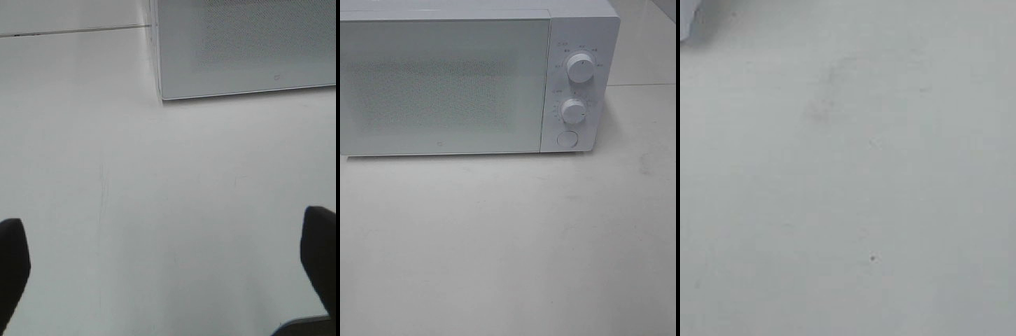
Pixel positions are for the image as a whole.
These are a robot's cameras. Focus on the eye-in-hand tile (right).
Query: Give me the depth of the spot at pixel x=938, y=239. Tell me briefly.
Result: From the viewpoint of this photo, the spot at pixel x=938, y=239 is 0.431 meters away.
Query: distance camera the spot at pixel x=962, y=307
Tell me briefly.
Result: The range from the camera to the spot at pixel x=962, y=307 is 0.409 meters.
Query: 0.3 meters — is the spot at pixel x=725, y=248 closer than that to the camera?
Result: no
Query: Please tell me the depth of the spot at pixel x=780, y=210 as seen from the camera. Tell me briefly.
Result: The distance from the camera to the spot at pixel x=780, y=210 is 0.439 meters.
Query: What's the camera depth reading for the spot at pixel x=903, y=112? Tell me briefly.
Result: The spot at pixel x=903, y=112 sits 0.479 meters from the camera.
Query: Find the distance between the spot at pixel x=1002, y=112 and the camera. Tell me briefly.
Result: The camera is separated from the spot at pixel x=1002, y=112 by 0.480 meters.
Query: distance the spot at pixel x=1002, y=112 and the spot at pixel x=938, y=239
Tell me briefly.
Result: The distance from the spot at pixel x=1002, y=112 to the spot at pixel x=938, y=239 is 0.098 meters.
Query: From the camera, how far is the spot at pixel x=802, y=221? Tell me briefly.
Result: The camera is separated from the spot at pixel x=802, y=221 by 0.436 meters.
